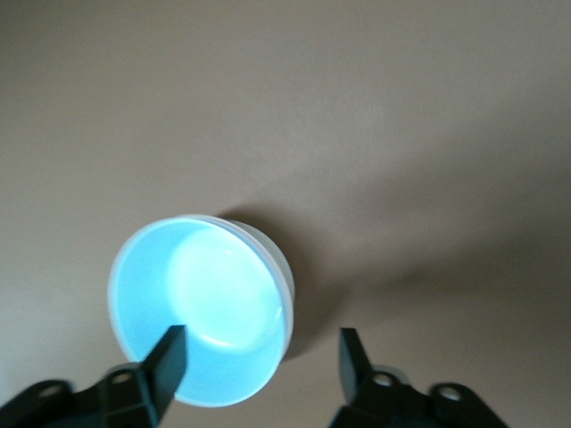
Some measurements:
Is the blue bowl at pixel column 201, row 308 located on the left relative to the gripper in this image? Yes
In the approach direction, what's the distance between the fingertips and the blue bowl at pixel column 201, row 308? 98 millimetres
